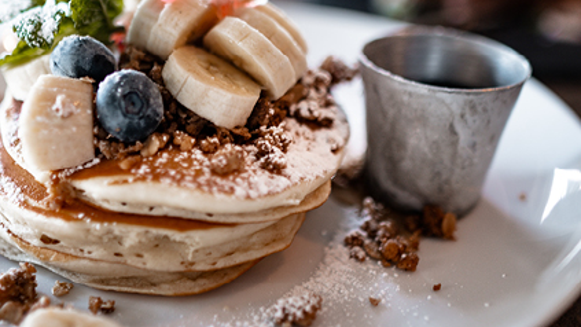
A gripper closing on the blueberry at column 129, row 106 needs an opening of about 2.0 centimetres.
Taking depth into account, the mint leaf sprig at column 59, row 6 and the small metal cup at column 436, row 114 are 13.0 centimetres apart.
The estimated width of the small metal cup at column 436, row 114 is 6.4 centimetres.
